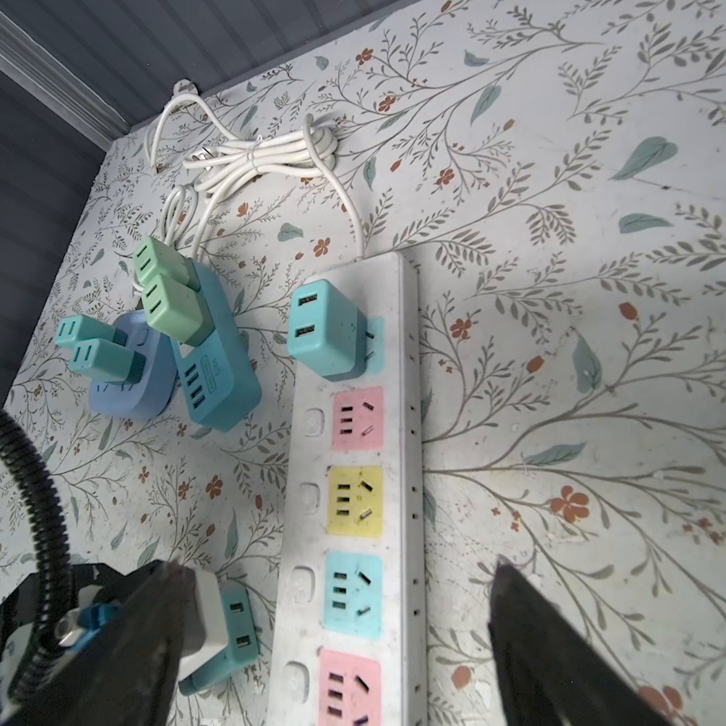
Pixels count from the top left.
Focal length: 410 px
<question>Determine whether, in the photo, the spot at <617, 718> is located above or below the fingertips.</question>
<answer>Below.</answer>
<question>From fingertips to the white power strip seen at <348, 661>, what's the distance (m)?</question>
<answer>0.136 meters.</answer>
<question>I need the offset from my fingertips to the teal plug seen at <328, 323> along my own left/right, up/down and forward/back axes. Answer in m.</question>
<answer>0.002 meters to the left, 0.005 meters up, 0.134 meters forward.</answer>
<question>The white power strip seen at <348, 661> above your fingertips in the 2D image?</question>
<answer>No.</answer>
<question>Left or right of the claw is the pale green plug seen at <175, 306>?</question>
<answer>Left.</answer>
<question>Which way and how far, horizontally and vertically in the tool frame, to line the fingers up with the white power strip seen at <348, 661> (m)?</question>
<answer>0.007 meters to the right, 0.126 meters down.</answer>
